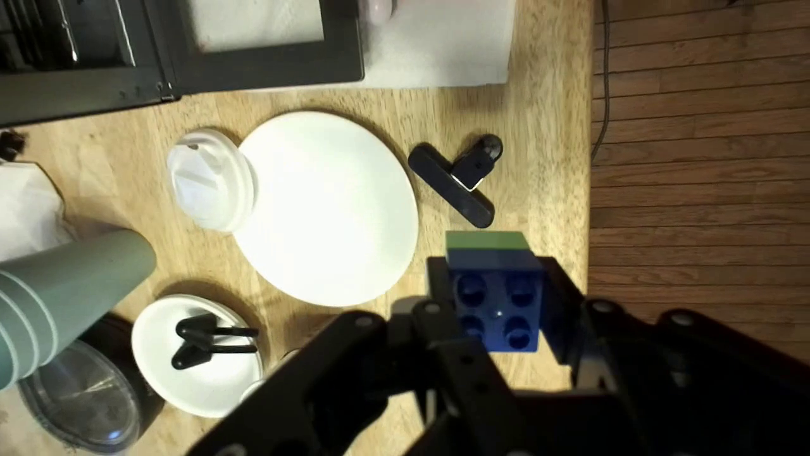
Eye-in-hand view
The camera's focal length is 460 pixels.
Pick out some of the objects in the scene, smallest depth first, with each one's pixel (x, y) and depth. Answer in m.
green plastic cup: [9, 365], 0.332 m
small black clip: [457, 182], 0.360 m
black toaster oven: [59, 59], 0.379 m
white plastic lid: [212, 183], 0.391 m
white plate: [333, 221], 0.404 m
small black clip: [198, 332], 0.449 m
small black clip: [12, 143], 0.457 m
white paper napkin: [31, 209], 0.477 m
white plate: [212, 389], 0.499 m
black container: [93, 397], 0.505 m

